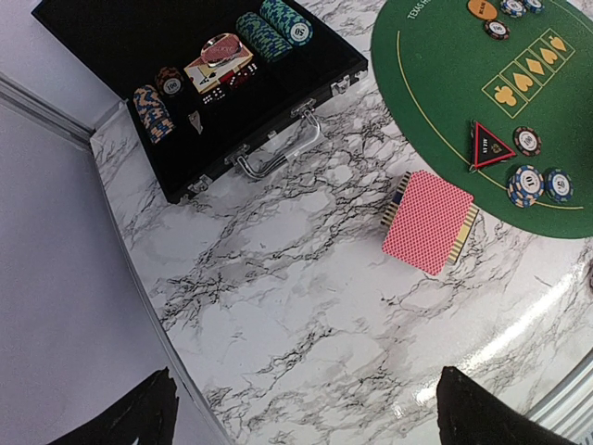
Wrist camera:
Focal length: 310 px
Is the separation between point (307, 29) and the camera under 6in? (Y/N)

N

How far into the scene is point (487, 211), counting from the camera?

Point (487, 211) sits about 12.1in away.

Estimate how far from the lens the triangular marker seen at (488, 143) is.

It's about 12.2in away.

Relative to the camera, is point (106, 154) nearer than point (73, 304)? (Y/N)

N

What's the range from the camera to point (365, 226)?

Approximately 13.2in.

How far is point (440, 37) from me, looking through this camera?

Roughly 14.0in.

